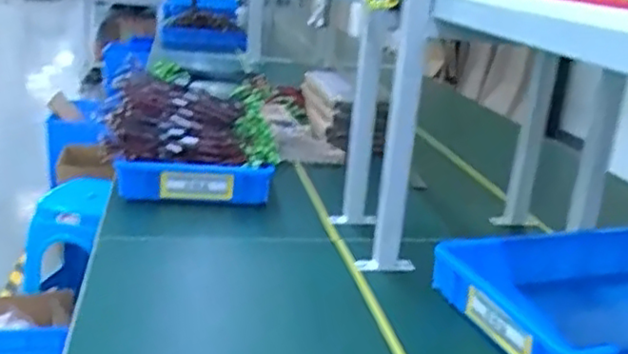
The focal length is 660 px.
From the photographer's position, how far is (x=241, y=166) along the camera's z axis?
1.199 m

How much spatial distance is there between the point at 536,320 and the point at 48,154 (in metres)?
2.082

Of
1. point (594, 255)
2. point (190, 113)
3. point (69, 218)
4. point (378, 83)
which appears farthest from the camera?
point (69, 218)

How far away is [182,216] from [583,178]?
695 millimetres

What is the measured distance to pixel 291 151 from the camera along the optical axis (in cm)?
151.1

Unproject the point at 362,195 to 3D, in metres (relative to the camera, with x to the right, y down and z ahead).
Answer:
(0.087, 0.033, 1.186)

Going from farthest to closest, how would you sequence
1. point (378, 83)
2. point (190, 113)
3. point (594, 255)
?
point (190, 113) > point (378, 83) > point (594, 255)

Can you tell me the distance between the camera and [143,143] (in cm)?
119.6

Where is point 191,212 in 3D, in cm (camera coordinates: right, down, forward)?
(-22.6, 6.6, 121.7)

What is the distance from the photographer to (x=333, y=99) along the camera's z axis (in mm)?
1575

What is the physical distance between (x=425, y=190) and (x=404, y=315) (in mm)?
524

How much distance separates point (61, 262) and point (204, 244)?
0.975 m

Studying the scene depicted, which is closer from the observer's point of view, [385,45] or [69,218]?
[385,45]

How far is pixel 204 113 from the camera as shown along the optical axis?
51.67 inches

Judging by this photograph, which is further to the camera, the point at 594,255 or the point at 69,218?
the point at 69,218

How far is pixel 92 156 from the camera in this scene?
2210mm

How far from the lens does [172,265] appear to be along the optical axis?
1002 millimetres

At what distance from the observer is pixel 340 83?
5.495 ft

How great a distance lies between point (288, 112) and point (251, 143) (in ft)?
2.163

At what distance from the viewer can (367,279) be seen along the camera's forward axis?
101.0cm

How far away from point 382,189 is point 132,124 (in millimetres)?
485

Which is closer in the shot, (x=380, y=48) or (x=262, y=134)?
(x=380, y=48)

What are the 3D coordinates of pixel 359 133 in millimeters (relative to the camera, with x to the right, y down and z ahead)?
(79, -76, 1158)
